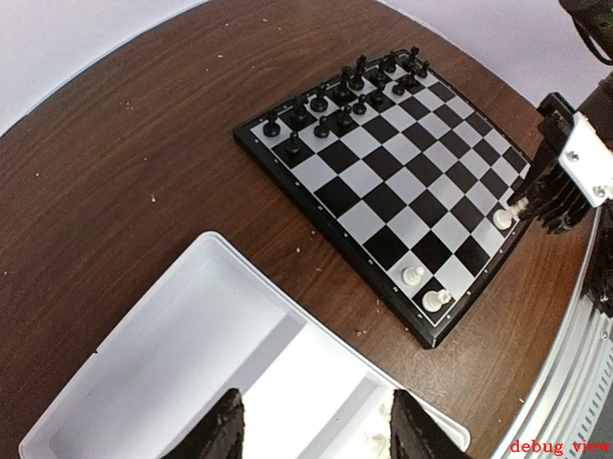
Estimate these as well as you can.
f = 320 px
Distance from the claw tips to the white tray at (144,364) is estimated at 20.5 cm.
